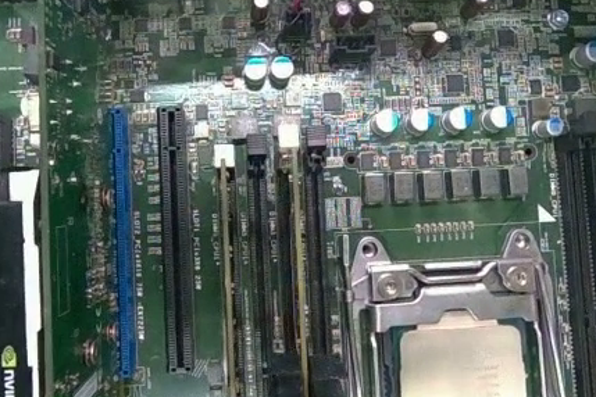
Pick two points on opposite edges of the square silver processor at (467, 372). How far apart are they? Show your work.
Actual size ≈ 4.4 cm
Edge pixels: (400, 373), (525, 372)
Size in the image = √((525 - 400)² + (373 - 372)²) = 125 px
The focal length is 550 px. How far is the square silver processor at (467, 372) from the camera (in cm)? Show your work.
Depth = focal length · actual size / size in the image = 550 · 4.4 / 125 = 19.4 cm
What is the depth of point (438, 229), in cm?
19.8
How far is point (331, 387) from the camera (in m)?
0.141
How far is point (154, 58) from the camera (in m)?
0.199
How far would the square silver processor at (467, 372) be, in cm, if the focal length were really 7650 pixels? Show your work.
Depth = focal length · actual size / size in the image = 7650 · 4.4 / 125 = 269.3 cm
